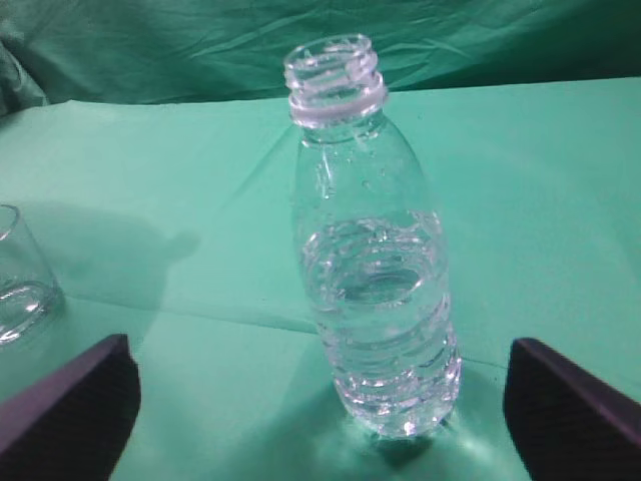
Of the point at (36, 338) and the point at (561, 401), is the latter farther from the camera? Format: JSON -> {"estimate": false}
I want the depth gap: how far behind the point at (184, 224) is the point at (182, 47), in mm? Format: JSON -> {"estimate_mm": 217}
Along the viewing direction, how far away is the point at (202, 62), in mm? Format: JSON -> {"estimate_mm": 660}
